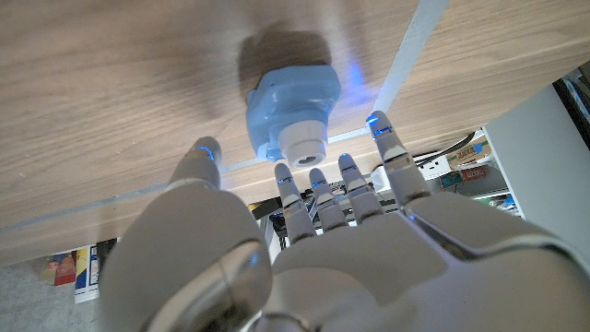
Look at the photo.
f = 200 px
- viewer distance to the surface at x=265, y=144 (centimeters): 13.7
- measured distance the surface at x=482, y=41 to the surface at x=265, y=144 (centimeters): 16.8
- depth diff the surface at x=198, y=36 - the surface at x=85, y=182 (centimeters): -11.2
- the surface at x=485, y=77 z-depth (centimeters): 19.2
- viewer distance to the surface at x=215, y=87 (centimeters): 12.9
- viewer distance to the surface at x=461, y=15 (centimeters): 11.9
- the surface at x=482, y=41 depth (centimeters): 14.5
